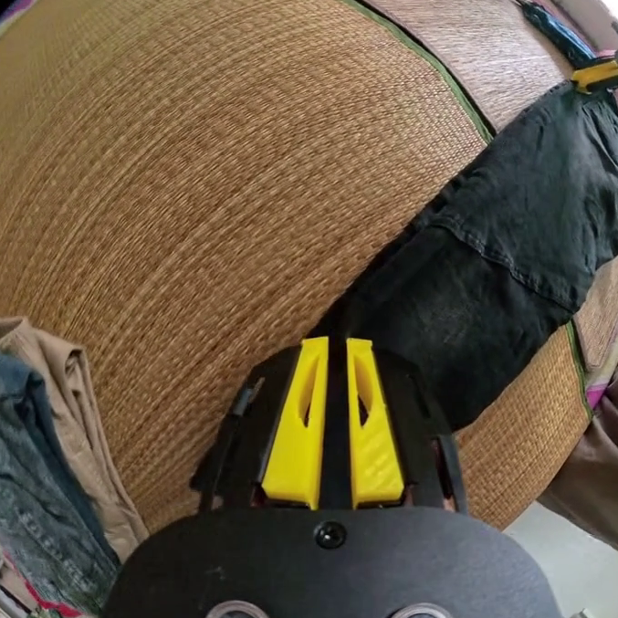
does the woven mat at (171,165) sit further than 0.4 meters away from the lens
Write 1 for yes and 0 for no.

0

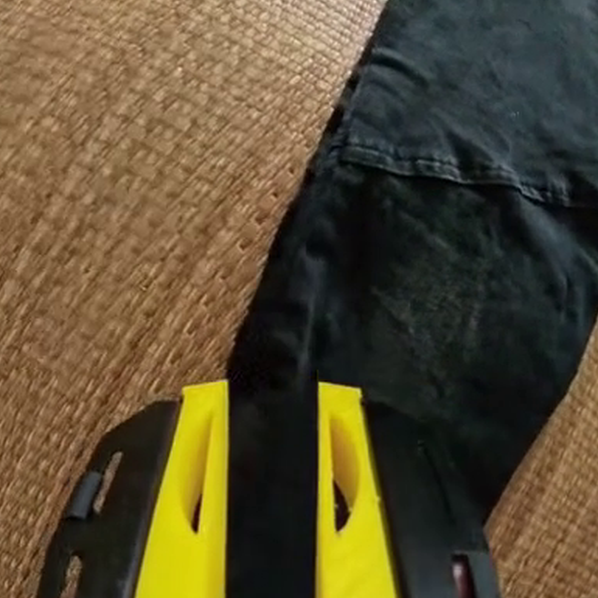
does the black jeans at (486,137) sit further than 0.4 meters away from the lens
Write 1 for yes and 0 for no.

0

